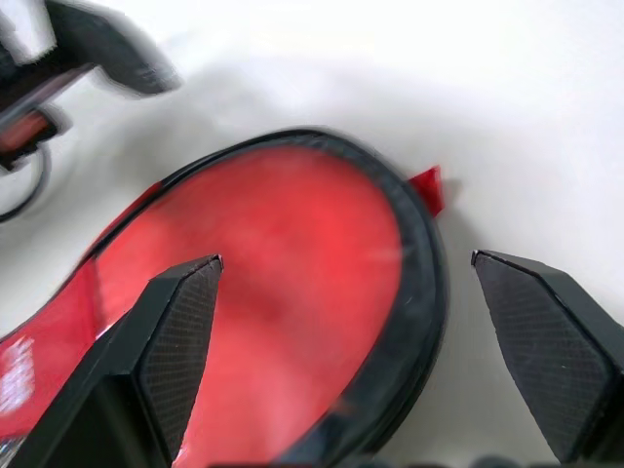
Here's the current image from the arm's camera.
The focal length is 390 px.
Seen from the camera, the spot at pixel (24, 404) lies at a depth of 16.7 cm.
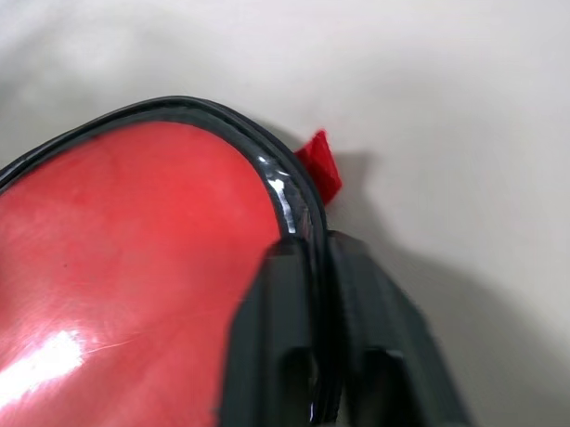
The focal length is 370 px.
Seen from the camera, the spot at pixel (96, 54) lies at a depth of 21.8 cm.
